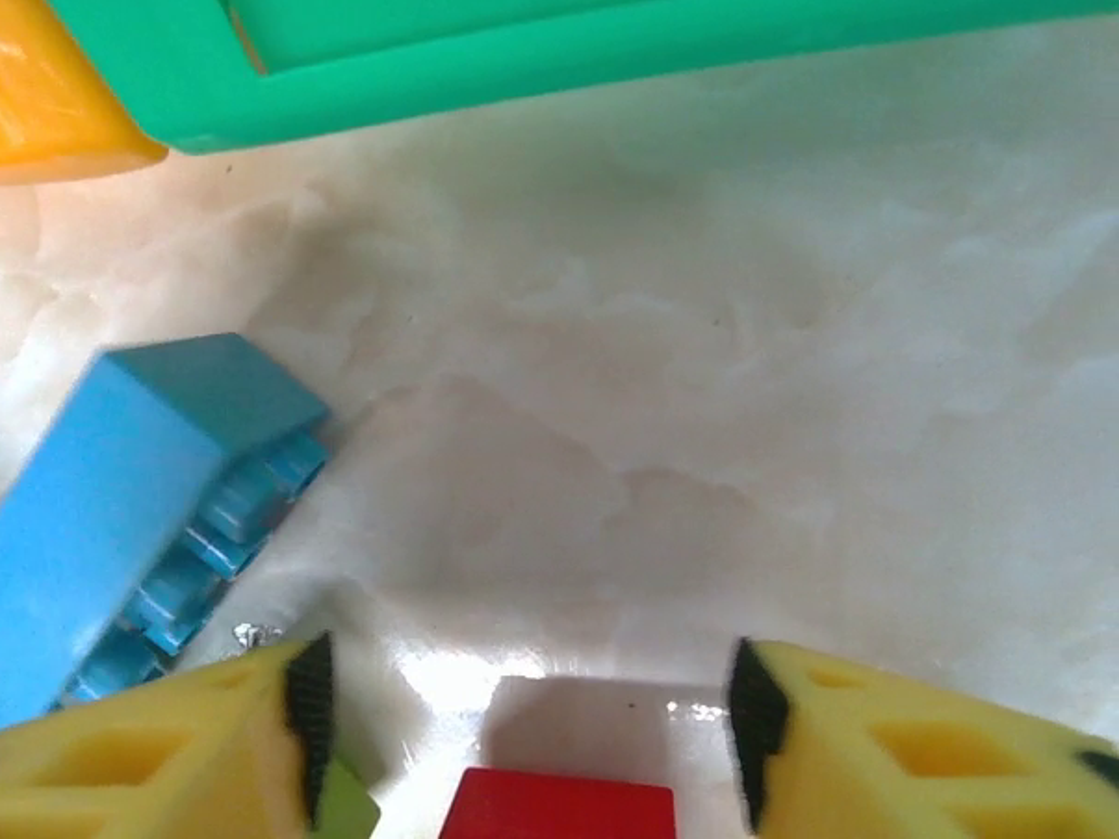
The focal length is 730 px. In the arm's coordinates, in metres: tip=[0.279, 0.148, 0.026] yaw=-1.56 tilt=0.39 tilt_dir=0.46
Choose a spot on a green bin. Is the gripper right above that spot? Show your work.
Green bin: at (581, 21)
Spot straight below the gripper: (550, 620)
Error right in the image ≈ 0.008 m
Error up in the image ≈ 0.074 m
Image right, in the arm's axes = (cos(yaw), sin(yaw)) = (cos(-1.56), sin(-1.56)) = (0.011, -1.000)
Image up, in the arm's axes = (-sin(yaw), cos(yaw)) = (1.000, 0.011)
Move = error right × image right + error up × image up = 0.008 × (0.011, -1.000) + 0.074 × (1.000, 0.011) = (0.074, -0.007) m
Target = tip + move = (0.279, 0.148) + (0.074, -0.007) = (0.353, 0.141) m
Length of the move = √(0.074² + (-0.007)²) = 0.074 m
Lined up (within 0.02 m)? 0.074 ≥ 0.02, so no
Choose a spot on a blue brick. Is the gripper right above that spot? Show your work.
Blue brick: at (110, 526)
Spot straight below the gripper: (550, 620)
Error right in the image ≈ -0.050 m
Error up in the image ≈ 0.021 m
Image right, in the arm's axes = (cos(yaw), sin(yaw)) = (cos(-1.56), sin(-1.56)) = (0.011, -1.000)
Image up, in the arm's axes = (-sin(yaw), cos(yaw)) = (1.000, 0.011)
Move = error right × image right + error up × image up = -0.050 × (0.011, -1.000) + 0.021 × (1.000, 0.011) = (0.020, 0.050) m
Target = tip + move = (0.279, 0.148) + (0.020, 0.050) = (0.299, 0.198) m
Length of the move = √(0.020² + 0.050²) = 0.054 m
Lined up (within 0.02 m)? 0.054 ≥ 0.02, so no
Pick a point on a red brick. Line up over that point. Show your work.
Red brick: at (559, 808)
Spot straight below the gripper: (550, 620)
Error right in the image ≈ 0.003 m
Error up in the image ≈ -0.023 m
Image right, in the arm's axes = (cos(yaw), sin(yaw)) = (cos(-1.56), sin(-1.56)) = (0.011, -1.000)
Image up, in the arm's axes = (-sin(yaw), cos(yaw)) = (1.000, 0.011)
Move = error right × image right + error up × image up = 0.003 × (0.011, -1.000) + (-0.023) × (1.000, 0.011) = (-0.023, -0.003) m
Target = tip + move = (0.279, 0.148) + (-0.023, -0.003) = (0.256, 0.145) m
Length of the move = √((-0.023)² + (-0.003)²) = 0.023 m
Lined up before the move (within 0.02 m)? 0.023 ≥ 0.02, so no
